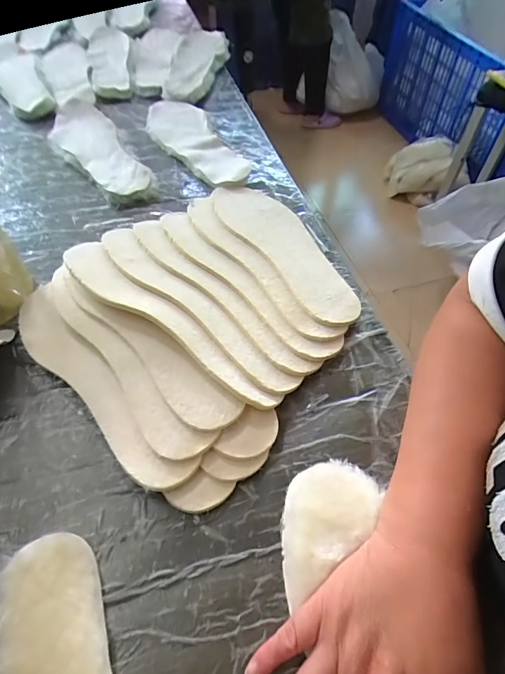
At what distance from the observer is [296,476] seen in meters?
0.32

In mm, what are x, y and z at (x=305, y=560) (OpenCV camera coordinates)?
(37, 157, 282)

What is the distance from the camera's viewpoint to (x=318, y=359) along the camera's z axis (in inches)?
15.31

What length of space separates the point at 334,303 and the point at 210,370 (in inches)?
6.31

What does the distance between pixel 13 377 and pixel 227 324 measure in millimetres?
214

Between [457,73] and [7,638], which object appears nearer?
[7,638]

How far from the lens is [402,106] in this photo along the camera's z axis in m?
2.12

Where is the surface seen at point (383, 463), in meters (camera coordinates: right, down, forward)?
(0.111, 0.108, 0.341)

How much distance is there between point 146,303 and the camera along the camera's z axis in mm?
387

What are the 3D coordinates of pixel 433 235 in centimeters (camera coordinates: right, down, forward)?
(59.3, -33.3, 131.7)

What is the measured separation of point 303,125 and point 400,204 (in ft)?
2.09

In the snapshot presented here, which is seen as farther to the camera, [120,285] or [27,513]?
[120,285]

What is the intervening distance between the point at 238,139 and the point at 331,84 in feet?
5.53

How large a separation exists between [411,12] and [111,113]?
1803mm

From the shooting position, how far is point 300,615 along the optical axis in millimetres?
261

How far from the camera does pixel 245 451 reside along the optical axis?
13.08 inches

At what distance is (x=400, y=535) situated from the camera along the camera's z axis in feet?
0.86

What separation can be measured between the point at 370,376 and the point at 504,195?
121.4 centimetres

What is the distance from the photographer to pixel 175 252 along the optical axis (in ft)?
1.48

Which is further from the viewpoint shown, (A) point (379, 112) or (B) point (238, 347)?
(A) point (379, 112)

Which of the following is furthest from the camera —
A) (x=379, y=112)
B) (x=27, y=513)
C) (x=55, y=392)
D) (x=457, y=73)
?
(x=379, y=112)

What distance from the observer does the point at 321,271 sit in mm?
464

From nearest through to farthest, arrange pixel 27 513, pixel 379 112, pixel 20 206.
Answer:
pixel 27 513
pixel 20 206
pixel 379 112
